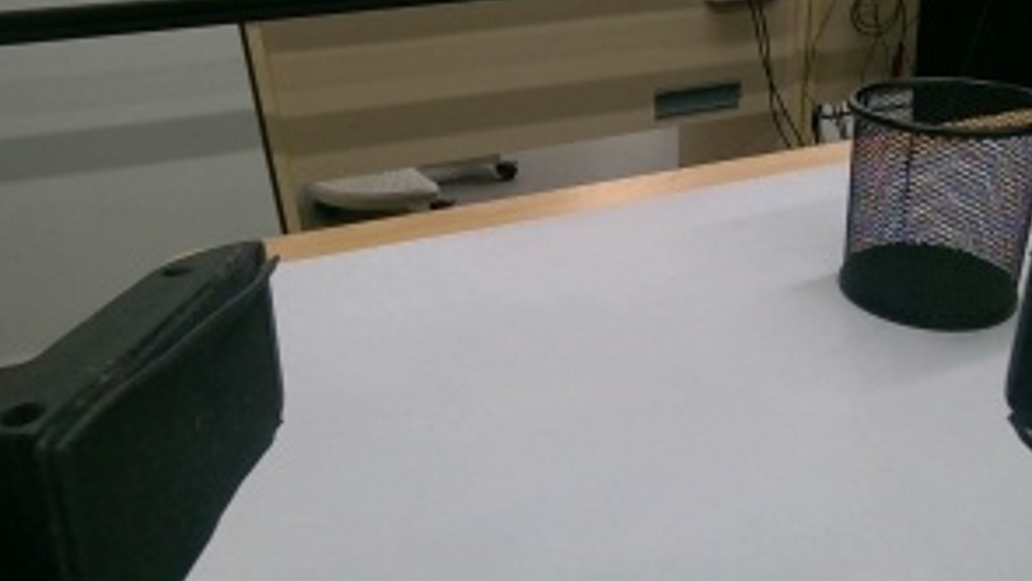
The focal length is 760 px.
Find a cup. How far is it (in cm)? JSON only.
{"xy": [949, 131], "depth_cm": 31.2}
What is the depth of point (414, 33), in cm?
143.6
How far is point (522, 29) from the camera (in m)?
1.500
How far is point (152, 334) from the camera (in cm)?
6.9
